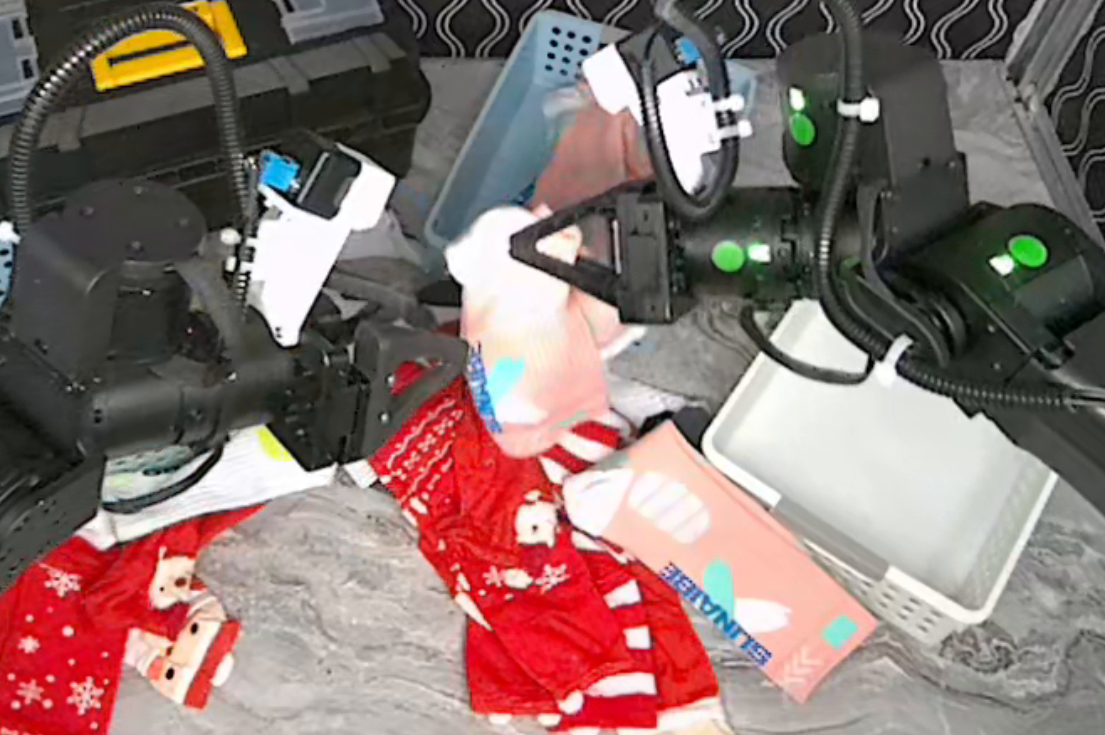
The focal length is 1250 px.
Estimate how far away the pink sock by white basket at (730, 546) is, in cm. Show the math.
Opposite edges: (689, 598), (771, 493)
Physical size ~ 9.6 cm
Size in the image = sqrt((771 - 689)**2 + (598 - 493)**2) = 133 px
Distance from the camera = focal length * physical size / size in the image = 1250 * 9.6 / 133 = 90.2 cm
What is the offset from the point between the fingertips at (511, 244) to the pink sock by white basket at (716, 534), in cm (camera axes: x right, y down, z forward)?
16.1, 20.7, 17.4
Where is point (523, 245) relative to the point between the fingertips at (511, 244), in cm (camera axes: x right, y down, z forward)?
0.5, 0.1, -0.9
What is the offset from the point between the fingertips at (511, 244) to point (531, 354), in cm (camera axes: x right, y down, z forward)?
1.5, 6.5, 2.8
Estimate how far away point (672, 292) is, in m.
0.61
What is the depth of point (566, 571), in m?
0.88
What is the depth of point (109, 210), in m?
0.51
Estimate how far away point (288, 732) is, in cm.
84.5
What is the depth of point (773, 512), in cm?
85.8
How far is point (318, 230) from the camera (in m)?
0.56
